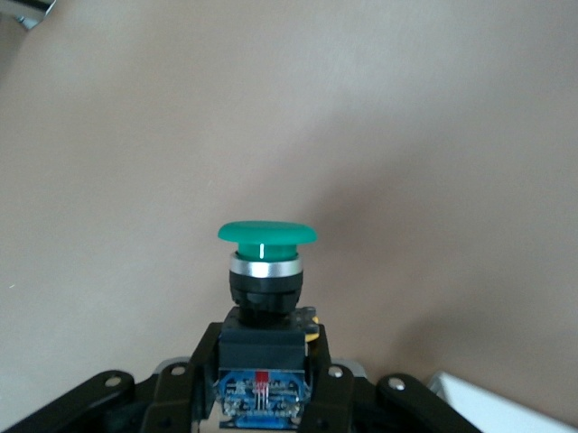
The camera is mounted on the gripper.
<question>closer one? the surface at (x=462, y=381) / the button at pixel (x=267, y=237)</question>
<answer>The button at pixel (x=267, y=237) is nearer.</answer>
